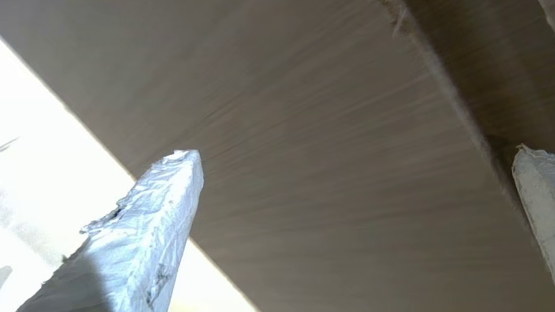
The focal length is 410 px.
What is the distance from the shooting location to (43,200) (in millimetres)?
452

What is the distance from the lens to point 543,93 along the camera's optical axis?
0.364 ft

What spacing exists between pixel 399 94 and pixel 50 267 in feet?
1.397

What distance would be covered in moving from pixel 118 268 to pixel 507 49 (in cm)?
11.1

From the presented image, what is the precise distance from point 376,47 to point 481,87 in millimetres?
35

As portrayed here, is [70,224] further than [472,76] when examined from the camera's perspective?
Yes

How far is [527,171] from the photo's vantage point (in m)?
0.105

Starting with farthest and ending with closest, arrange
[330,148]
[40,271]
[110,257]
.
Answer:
[40,271], [330,148], [110,257]

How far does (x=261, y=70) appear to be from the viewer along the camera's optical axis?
165mm

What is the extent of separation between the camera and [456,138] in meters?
0.133

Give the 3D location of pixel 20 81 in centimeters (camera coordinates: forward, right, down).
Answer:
(47.4, -26.7, -7.7)

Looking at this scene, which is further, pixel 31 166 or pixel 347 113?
pixel 31 166

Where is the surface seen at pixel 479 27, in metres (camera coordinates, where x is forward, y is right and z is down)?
(0.112, 0.057, -0.036)

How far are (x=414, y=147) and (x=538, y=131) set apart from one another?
0.041 meters

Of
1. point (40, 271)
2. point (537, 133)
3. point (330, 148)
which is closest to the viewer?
point (537, 133)

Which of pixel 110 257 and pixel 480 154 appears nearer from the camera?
pixel 110 257

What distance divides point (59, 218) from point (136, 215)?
16.19 inches

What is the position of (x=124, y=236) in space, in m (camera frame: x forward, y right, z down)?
(0.089, -0.031, 0.017)

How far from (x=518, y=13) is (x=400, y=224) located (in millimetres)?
97

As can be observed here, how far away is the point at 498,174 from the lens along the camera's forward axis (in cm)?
13.2

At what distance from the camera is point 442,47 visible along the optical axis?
0.122 meters

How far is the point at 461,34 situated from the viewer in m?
0.116

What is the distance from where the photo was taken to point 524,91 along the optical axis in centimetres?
11.4
